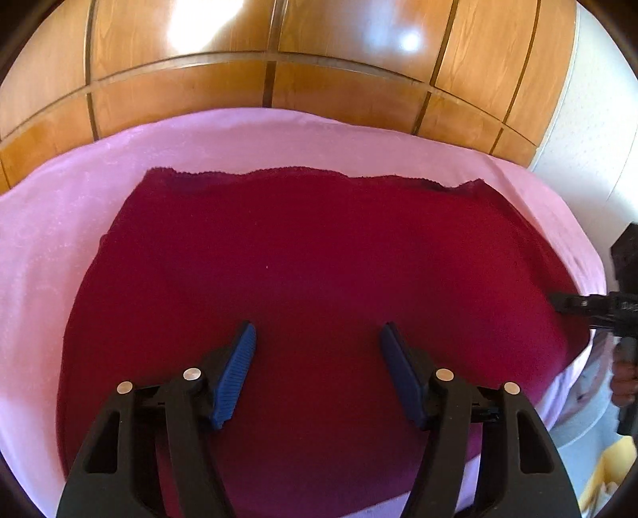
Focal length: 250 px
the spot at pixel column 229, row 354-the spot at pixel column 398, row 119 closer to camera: the spot at pixel column 229, row 354
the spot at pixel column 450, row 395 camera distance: 6 centimeters
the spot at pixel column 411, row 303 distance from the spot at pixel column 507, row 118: 88 centimeters
